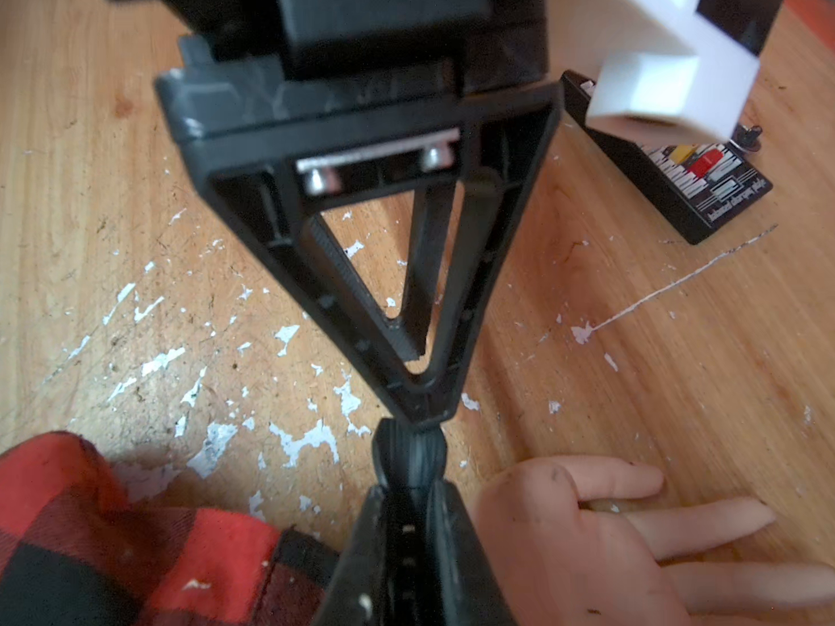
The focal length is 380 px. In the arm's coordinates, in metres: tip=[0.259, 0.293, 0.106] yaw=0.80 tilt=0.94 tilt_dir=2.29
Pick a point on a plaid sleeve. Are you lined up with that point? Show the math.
Plaid sleeve: pixel (28, 554)
Going straight down, the gripper lands at: (415, 506)
Offset right in the image ~ -0.110 m
Offset up in the image ~ -0.013 m
Image right, in the arm's axes = (cos(yaw), sin(yaw)) = (cos(0.80), sin(0.80)) = (0.697, 0.717)
Image up, in the arm's axes = (-sin(yaw), cos(yaw)) = (-0.717, 0.697)
Move = offset right * image right + offset up * image up = -0.110 * (0.697, 0.717) + (-0.013) * (-0.717, 0.697) = (-0.067, -0.088) m
Goal = tip + move = (0.259, 0.293) + (-0.067, -0.088) = (0.192, 0.205) m
Distance to move = sqrt((-0.067)**2 + (-0.088)**2) = 0.111 m
Lined up (within 0.02 m)? 0.111 >= 0.02, so no
